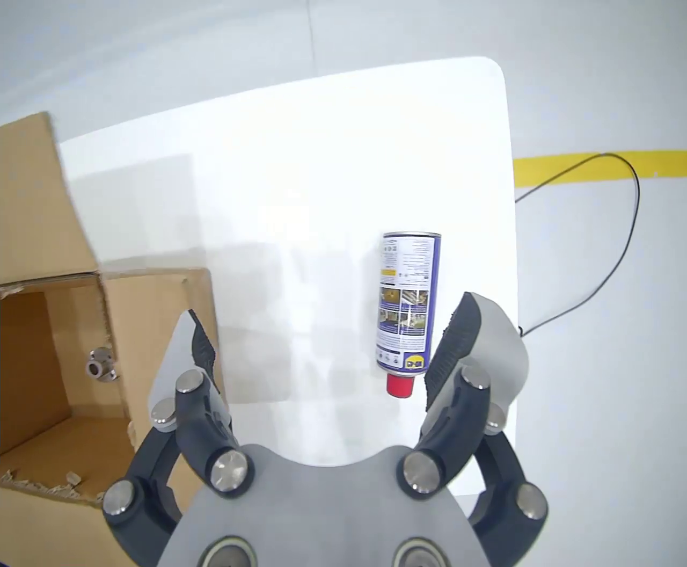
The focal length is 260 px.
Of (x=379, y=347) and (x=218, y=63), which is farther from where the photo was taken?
(x=218, y=63)

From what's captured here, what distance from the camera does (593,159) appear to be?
0.790 m

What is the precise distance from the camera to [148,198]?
36.2 cm

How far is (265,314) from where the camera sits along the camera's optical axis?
1.211 feet

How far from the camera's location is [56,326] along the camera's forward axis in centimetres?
39.7

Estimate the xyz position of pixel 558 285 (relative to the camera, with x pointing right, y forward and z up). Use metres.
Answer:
(0.777, 0.848, 0.012)

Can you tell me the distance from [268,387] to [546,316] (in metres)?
0.962

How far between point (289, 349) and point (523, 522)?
332mm

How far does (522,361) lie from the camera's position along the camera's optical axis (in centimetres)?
8.1

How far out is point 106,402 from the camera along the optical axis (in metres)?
0.401

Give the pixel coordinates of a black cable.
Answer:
(630,237)

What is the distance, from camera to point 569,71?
30.72 inches

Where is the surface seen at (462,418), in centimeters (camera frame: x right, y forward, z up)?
(3.5, 7.0, -3.5)

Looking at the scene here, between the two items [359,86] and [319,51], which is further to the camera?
[319,51]

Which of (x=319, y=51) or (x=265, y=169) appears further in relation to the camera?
(x=319, y=51)

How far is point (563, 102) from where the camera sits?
78.7 centimetres

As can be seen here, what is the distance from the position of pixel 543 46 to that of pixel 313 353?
129.4cm

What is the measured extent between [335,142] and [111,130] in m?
0.332
